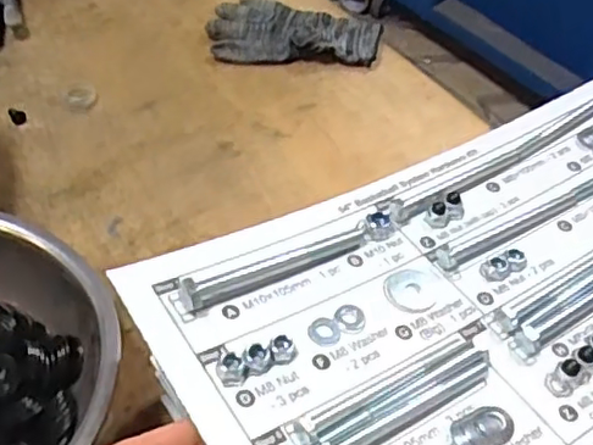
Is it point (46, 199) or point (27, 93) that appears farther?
point (27, 93)

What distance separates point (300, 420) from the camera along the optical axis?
0.329 meters

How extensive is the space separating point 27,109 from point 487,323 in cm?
46.0

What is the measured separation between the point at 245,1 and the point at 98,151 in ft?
0.836

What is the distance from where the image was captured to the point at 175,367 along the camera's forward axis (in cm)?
33.6

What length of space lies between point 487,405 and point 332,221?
138 mm

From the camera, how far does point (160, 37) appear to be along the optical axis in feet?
2.461

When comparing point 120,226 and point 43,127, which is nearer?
point 120,226

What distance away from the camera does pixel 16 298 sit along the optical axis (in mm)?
484

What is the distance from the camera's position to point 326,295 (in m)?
0.385

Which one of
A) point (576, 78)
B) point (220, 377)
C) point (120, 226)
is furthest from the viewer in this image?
point (576, 78)

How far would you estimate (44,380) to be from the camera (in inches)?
17.92

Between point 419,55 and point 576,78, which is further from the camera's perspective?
point 419,55

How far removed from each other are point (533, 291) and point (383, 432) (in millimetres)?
127

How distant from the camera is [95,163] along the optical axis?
61.8 centimetres

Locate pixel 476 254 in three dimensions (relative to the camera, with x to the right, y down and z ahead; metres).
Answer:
(0.104, 0.018, 0.417)

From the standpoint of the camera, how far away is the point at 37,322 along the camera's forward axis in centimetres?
48.4

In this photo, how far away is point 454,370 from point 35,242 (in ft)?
0.881

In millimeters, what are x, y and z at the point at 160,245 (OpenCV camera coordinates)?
(-105, 18, 563)

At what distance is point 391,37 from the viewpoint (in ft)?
6.851

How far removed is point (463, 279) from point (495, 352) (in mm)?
50

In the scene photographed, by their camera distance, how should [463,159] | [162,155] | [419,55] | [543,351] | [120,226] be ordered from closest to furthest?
[543,351], [463,159], [120,226], [162,155], [419,55]

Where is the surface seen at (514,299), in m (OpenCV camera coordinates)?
(0.118, 0.042, 0.393)
